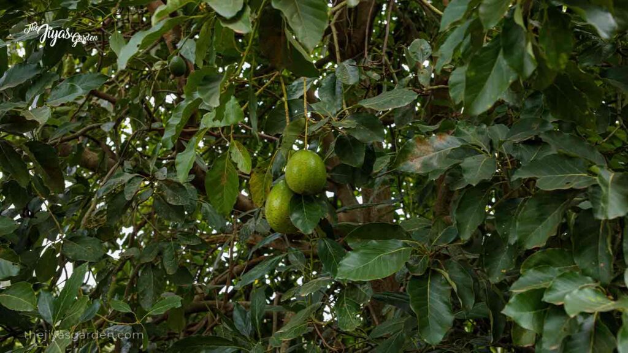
Operator: which one is more distant point column 21, row 244 or the green avocado @ column 279, row 208
A. point column 21, row 244
B. the green avocado @ column 279, row 208
Robot: A. point column 21, row 244
Operator: which one is more distant point column 363, row 273 or point column 276, row 118
A. point column 276, row 118
B. point column 363, row 273
Robot: A. point column 276, row 118
Operator: From this vantage point, how far off is the leaf @ column 556, row 173?
A. 7.05 m
B. 1.75 m
C. 14.16 m
D. 3.51 m
Robot: B. 1.75 m
Operator: What is the depth value of point column 562, row 41?
A. 0.82 m
B. 1.56 m
C. 0.43 m
D. 2.95 m
Robot: B. 1.56 m
Operator: Measure the green avocado @ column 279, row 208 to the leaf @ column 556, row 173, straight line.
A. 0.27 m
B. 1.11 m
C. 0.55 m
D. 0.13 m
Robot: C. 0.55 m
Operator: Distance from point column 562, row 41 to point column 363, row 273?
A. 0.28 m
B. 0.58 m
Robot: B. 0.58 m
